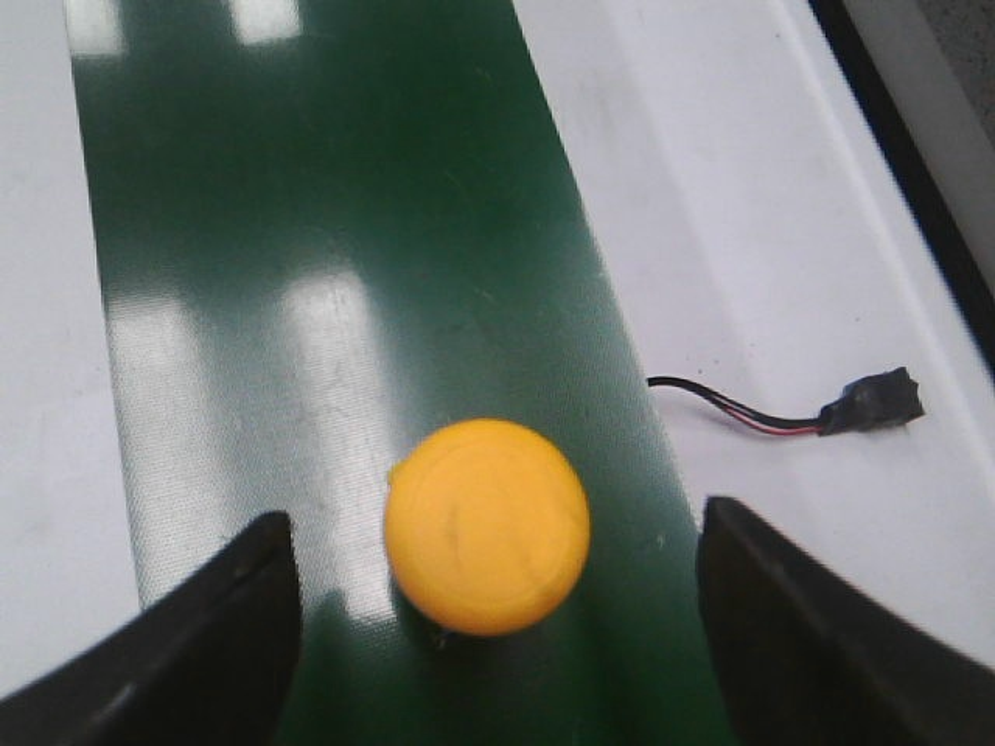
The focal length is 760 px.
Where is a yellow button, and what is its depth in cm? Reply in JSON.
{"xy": [485, 527], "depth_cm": 14.1}
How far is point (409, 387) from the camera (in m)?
0.217
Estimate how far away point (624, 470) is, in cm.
21.8
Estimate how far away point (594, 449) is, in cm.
21.9
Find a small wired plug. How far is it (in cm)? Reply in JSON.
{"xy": [871, 404], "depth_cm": 30.4}
